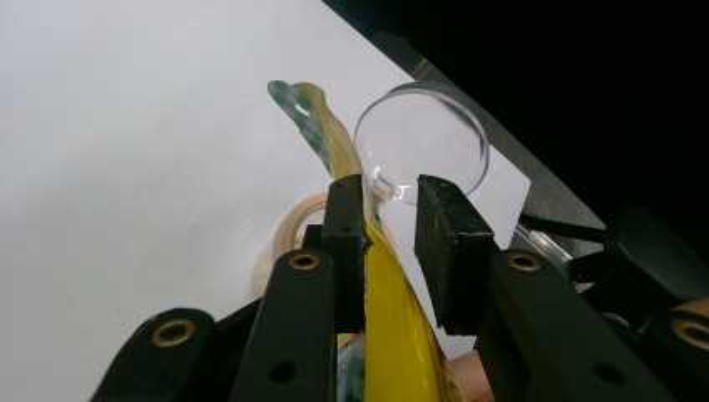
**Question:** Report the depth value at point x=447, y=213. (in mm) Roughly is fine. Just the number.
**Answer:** 88

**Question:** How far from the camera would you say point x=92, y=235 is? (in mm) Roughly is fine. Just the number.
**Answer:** 253

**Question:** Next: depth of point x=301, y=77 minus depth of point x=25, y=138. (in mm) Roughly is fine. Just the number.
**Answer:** 127

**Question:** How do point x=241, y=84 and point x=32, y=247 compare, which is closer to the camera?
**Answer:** point x=32, y=247

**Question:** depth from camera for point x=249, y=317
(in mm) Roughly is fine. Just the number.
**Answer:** 74

